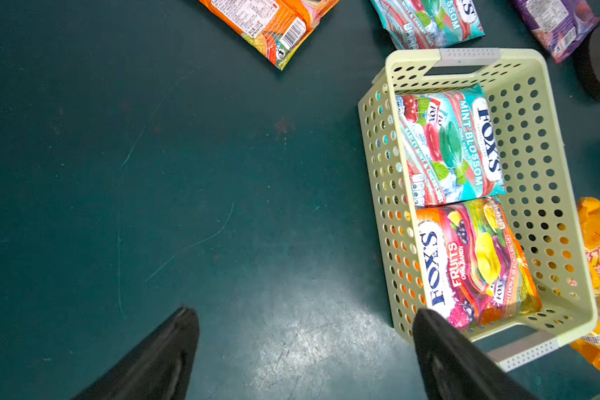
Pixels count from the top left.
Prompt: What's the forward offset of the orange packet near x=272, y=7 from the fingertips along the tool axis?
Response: 0.264 metres

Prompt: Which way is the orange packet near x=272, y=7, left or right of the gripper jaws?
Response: left

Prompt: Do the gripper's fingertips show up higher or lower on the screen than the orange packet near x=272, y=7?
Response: lower

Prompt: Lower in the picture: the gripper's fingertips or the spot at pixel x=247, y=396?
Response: the spot at pixel x=247, y=396

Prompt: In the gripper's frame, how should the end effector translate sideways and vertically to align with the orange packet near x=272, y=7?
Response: 0.037 metres to the left, 0.131 metres up

